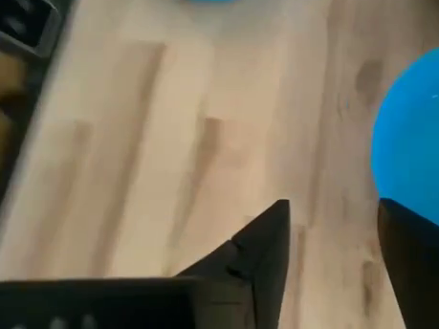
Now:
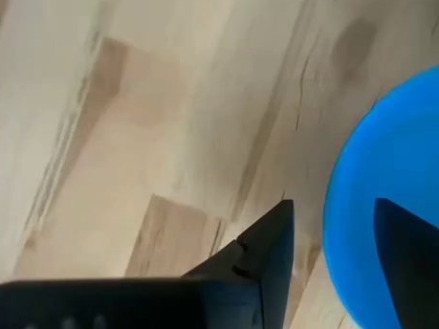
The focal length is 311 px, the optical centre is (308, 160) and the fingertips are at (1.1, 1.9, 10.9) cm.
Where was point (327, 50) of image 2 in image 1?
[351, 84]
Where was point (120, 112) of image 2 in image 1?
[220, 163]
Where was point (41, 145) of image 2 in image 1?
[169, 198]
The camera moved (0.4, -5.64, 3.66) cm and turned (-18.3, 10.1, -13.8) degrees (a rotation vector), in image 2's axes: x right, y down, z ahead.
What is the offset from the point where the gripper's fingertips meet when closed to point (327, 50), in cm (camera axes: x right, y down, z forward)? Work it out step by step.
Match in image 1: (351, 84)
Lens distortion: small
Corrected for the turn = (351, 84) rotated by (18.3, -10.1, 13.8) degrees = (330, -24)
Shift in y = -24 - 50 = -74 px
Pixels from centre = -24 - 160 = -184 px
Depth = (focal length * move down - pixels from centre * move ahead) / shift = (311 * (-5.64) - (-184) * 3.66) / (-74) = (-1754.04 - (-673.44)) / (-74) = -1080.6 / (-74) = 14.6 cm
Right of the camera = (x - centre x) * depth / focal length = (327 - 308) * 14.6 / 311 = 0.9 cm
Down from the camera = (y - centre y) * depth / focal length = (50 - 160) * 14.6 / 311 = -5.2 cm
Offset = (right, down, depth) - fingertips = (0.9, -5.2, 14.6) - (1.1, 1.9, 10.9) = (-0.2, -7.1, 3.7) cm
Is that point where the fingertips would close? no
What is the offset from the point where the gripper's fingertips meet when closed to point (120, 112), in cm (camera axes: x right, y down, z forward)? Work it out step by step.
Match in image 1: (220, 163)
Lens distortion: small
Corrected for the turn = (220, 163) rotated by (18.3, -10.1, 13.8) degrees = (164, 26)
Shift in y = 26 - 112 = -86 px
Pixels from centre = 26 - 160 = -134 px
Depth = (focal length * move down - pixels from centre * move ahead) / shift = (311 * (-5.64) - (-134) * 3.66) / (-86) = (-1754.04 - (-490.44)) / (-86) = -1263.6 / (-86) = 14.7 cm
Right of the camera = (x - centre x) * depth / focal length = (120 - 308) * 14.7 / 311 = -8.9 cm
Down from the camera = (y - centre y) * depth / focal length = (112 - 160) * 14.7 / 311 = -2.3 cm
Offset = (right, down, depth) - fingertips = (-8.9, -2.3, 14.7) - (1.1, 1.9, 10.9) = (-10.0, -4.2, 3.8) cm
Is that point where the fingertips would close? no
